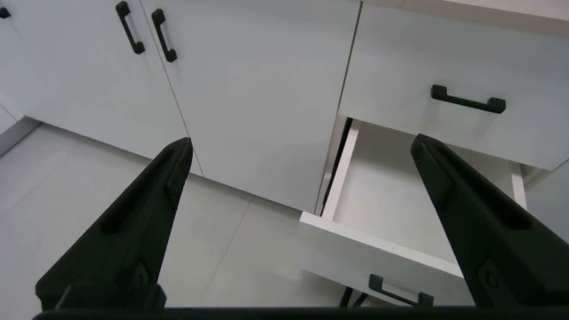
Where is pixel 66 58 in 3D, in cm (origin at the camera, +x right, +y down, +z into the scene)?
(-54.0, -25.9, 70.5)

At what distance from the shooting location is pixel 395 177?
2.218 feet

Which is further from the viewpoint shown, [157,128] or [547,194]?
[157,128]

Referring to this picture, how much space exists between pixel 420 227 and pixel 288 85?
0.40 meters

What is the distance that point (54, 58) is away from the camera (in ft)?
2.37

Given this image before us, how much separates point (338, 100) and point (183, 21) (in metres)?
0.31

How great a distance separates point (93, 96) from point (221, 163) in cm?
39.9

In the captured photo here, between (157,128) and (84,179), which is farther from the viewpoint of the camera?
(84,179)

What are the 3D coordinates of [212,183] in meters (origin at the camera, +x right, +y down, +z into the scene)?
(-0.268, 0.077, 1.074)

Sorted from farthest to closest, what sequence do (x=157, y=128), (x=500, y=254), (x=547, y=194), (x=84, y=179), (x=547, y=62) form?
(x=84, y=179)
(x=157, y=128)
(x=547, y=194)
(x=547, y=62)
(x=500, y=254)

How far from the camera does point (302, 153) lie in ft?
2.20

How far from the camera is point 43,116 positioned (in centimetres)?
100.1

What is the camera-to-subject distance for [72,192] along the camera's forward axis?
41.47 inches

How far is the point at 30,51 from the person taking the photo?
2.411 feet

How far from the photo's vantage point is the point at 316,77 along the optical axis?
19.76 inches

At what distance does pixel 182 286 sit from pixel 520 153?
903 mm

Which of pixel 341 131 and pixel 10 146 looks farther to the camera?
pixel 10 146

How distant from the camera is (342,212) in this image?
628mm

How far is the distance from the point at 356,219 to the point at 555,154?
0.35 m

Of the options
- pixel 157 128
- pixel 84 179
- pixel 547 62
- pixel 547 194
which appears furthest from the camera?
pixel 84 179

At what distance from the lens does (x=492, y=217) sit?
83 millimetres

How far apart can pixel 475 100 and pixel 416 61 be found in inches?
4.45

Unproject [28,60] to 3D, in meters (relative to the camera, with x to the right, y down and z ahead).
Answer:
(-0.698, -0.278, 0.774)
